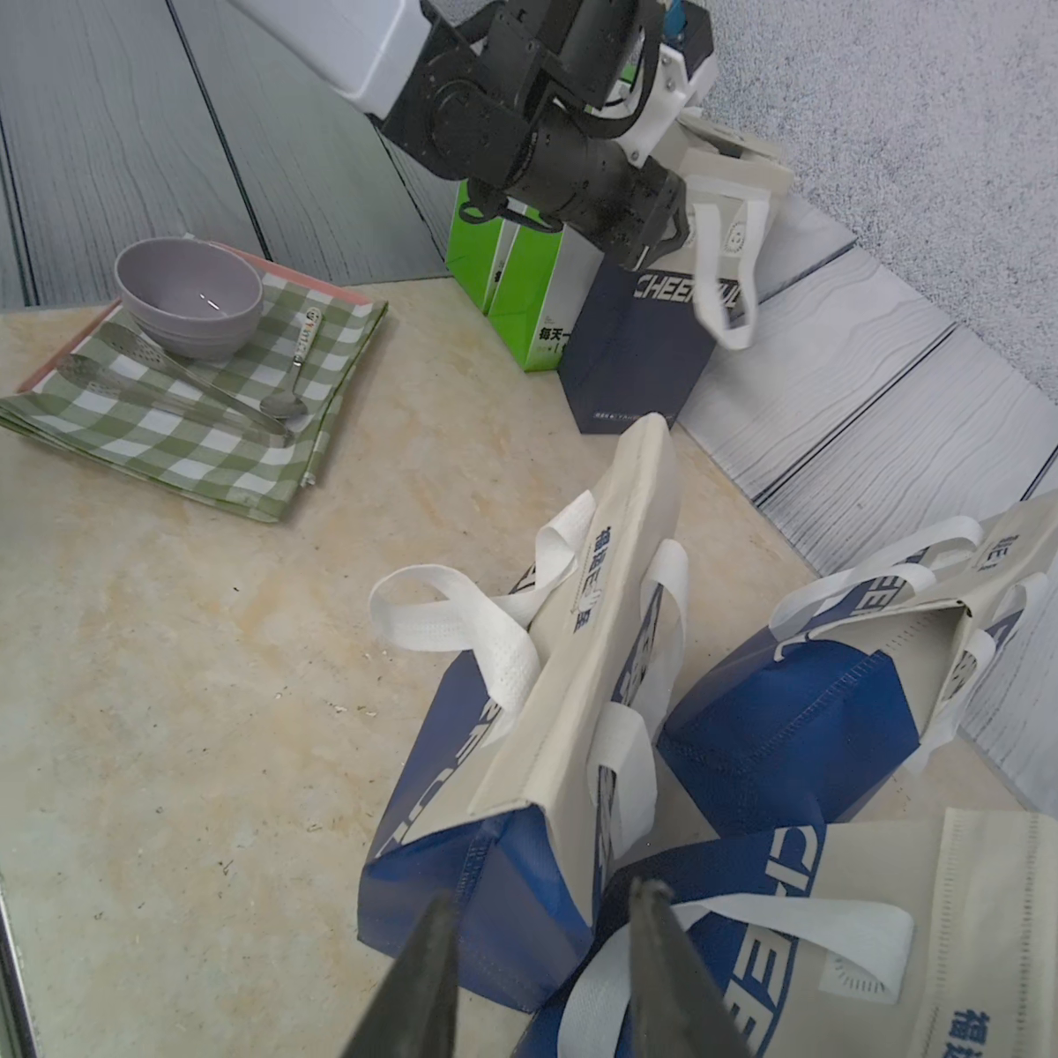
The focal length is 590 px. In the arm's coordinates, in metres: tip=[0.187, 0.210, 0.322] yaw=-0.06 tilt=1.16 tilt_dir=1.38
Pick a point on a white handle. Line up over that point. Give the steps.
White handle: at (863, 931)
Spot straight below the gripper: (393, 1027)
Offset right in the image ≈ 0.141 m
Offset up in the image ≈ 0.017 m
Image right, in the arm's axes = (cos(yaw), sin(yaw)) = (cos(-0.06), sin(-0.06)) = (0.998, -0.060)
Image up, in the arm's axes = (-sin(yaw), cos(yaw)) = (0.060, 0.998)
Move = offset right * image right + offset up * image up = 0.141 * (0.998, -0.060) + 0.017 * (0.060, 0.998) = (0.142, 0.009) m
Goal = tip + move = (0.187, 0.210) + (0.142, 0.009) = (0.329, 0.219) m
Length of the move = sqrt(0.142^2 + 0.009^2) = 0.142 m
Lined up already (within 0.02 m)? 0.142 >= 0.02, so no
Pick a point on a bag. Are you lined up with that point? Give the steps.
Bag: at (834, 699)
Spot straight below the gripper: (393, 1027)
Offset right in the image ≈ 0.218 m
Offset up in the image ≈ 0.141 m
Image right, in the arm's axes = (cos(yaw), sin(yaw)) = (cos(-0.06), sin(-0.06)) = (0.998, -0.060)
Image up, in the arm's axes = (-sin(yaw), cos(yaw)) = (0.060, 0.998)
Move = offset right * image right + offset up * image up = 0.218 * (0.998, -0.060) + 0.141 * (0.060, 0.998) = (0.226, 0.128) m
Goal = tip + move = (0.187, 0.210) + (0.226, 0.128) = (0.413, 0.338) m
Length of the move = sqrt(0.226^2 + 0.128^2) = 0.260 m
Lined up (within 0.02 m)? 0.260 >= 0.02, so no
